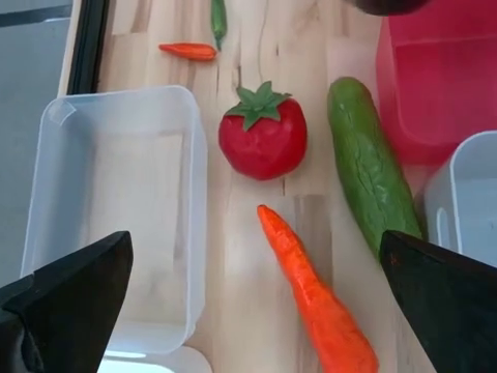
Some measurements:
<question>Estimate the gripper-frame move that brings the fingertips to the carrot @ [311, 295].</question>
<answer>You'd move 5.0 centimeters right, 9.5 centimeters down and 10.1 centimeters forward.</answer>
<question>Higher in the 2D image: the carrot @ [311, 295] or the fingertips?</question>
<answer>The fingertips are higher in the 2D image.</answer>
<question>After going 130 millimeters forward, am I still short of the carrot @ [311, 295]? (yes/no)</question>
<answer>no</answer>
